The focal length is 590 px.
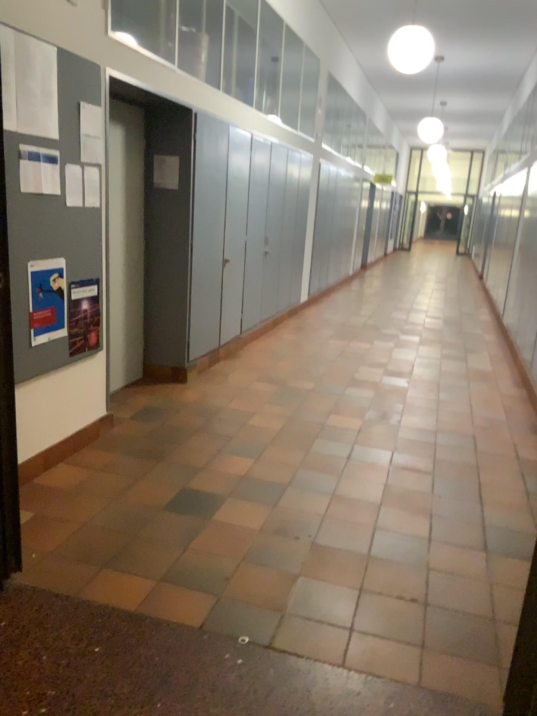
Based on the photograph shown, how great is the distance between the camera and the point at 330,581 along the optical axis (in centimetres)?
240

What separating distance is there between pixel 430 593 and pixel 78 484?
1787 mm

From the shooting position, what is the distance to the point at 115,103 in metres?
4.12

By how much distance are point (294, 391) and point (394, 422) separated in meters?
0.90

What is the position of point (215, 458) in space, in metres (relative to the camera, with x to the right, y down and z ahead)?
(-0.31, 0.64, 3.49)

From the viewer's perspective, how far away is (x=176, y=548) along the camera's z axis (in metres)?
2.56

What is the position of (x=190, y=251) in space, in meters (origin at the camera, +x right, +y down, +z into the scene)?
(-0.62, -0.79, 4.72)

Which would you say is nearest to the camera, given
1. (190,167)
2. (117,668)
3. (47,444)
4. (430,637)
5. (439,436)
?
(117,668)

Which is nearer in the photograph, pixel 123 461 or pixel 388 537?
pixel 388 537

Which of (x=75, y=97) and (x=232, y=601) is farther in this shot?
(x=75, y=97)

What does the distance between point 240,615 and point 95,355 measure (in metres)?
1.91

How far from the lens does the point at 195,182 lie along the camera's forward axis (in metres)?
4.62

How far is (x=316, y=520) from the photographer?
2.88 m

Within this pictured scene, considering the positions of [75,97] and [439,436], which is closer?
[75,97]

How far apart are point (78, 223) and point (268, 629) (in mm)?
2239

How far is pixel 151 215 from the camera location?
186 inches

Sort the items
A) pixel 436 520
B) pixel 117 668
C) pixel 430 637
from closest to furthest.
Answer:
1. pixel 117 668
2. pixel 430 637
3. pixel 436 520

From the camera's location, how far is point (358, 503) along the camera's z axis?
3.08 m

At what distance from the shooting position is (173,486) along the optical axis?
3117mm

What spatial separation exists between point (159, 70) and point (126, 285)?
1.56m

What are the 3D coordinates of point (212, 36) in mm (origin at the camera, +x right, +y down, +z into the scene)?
(-445, -2544, 4797)

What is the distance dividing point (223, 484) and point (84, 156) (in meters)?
1.92

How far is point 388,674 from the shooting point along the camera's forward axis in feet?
6.32
